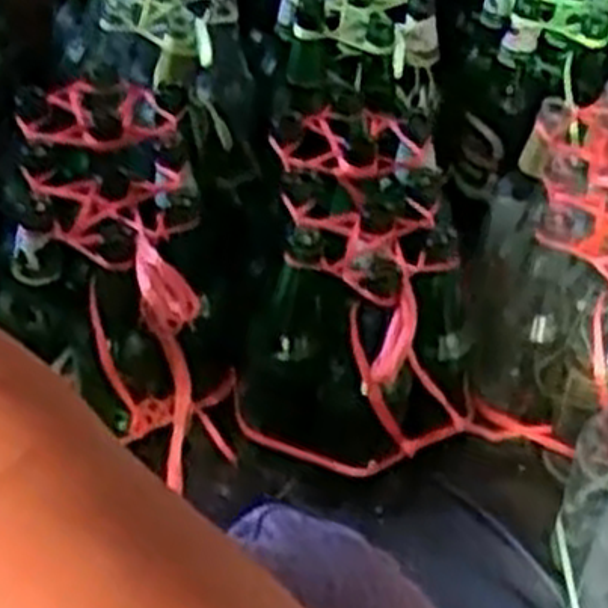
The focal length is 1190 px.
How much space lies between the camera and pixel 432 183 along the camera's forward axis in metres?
0.960

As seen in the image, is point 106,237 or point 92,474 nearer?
point 92,474

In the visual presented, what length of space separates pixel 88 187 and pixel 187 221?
82 mm

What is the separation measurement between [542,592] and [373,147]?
38.2 cm

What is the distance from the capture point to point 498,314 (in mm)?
998

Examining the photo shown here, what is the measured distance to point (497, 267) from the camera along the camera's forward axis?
1030 millimetres

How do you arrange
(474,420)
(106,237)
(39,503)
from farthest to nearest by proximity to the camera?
(474,420), (106,237), (39,503)

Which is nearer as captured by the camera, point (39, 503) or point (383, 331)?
point (39, 503)

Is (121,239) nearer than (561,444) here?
Yes

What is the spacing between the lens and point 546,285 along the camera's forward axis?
98.6 cm

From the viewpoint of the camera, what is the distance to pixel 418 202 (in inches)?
36.97

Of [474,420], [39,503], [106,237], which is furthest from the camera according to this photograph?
[474,420]

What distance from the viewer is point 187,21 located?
41.14 inches

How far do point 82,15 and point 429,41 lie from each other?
0.347 m

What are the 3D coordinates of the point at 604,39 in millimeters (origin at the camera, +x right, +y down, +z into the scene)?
(282, -247, 1091)

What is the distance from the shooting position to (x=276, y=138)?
3.190ft

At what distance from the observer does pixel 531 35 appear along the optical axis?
1.112 m

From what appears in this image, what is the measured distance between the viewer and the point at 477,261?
104.6 centimetres

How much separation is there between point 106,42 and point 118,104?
169mm

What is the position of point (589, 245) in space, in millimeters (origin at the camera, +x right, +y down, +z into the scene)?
(220, -46, 914)

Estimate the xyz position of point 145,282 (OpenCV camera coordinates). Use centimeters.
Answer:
(-11.1, -1.6, 83.6)

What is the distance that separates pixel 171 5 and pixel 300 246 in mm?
319

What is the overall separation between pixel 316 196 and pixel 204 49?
0.198 metres
